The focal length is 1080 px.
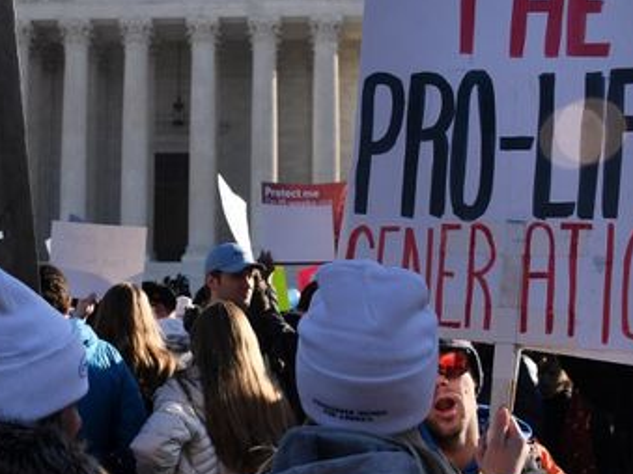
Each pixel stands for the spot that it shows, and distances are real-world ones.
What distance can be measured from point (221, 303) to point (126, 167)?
33.6 meters

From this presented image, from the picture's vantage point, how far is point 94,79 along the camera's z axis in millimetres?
40164

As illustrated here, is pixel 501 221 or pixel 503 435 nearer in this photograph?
pixel 503 435

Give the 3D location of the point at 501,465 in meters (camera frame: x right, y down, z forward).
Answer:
(0.43, 0.54, 2.58)

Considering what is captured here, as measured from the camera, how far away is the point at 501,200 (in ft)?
11.3

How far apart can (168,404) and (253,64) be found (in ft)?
115

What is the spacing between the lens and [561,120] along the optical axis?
3.41 metres

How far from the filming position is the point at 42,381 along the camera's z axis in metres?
2.25

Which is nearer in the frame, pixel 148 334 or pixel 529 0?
pixel 529 0

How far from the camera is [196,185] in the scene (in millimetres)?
36711

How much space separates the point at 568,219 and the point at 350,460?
5.53 feet

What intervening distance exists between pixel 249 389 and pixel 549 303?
4.14 feet

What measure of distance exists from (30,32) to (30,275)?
3643 centimetres

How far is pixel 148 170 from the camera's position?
3792cm

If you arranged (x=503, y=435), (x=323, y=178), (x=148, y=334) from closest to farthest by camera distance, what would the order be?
(x=503, y=435), (x=148, y=334), (x=323, y=178)

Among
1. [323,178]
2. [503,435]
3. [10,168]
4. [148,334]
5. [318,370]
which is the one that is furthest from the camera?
[323,178]

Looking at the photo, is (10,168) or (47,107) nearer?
(10,168)

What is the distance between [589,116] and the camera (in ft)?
11.3

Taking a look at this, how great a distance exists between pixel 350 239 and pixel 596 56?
3.12 ft

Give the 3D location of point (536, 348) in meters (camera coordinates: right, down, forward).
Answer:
(0.68, 0.35, 3.46)

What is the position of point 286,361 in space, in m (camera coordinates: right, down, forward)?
(-0.16, 0.67, 5.85)

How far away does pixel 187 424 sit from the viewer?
4.22 metres

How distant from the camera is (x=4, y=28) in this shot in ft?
10.9
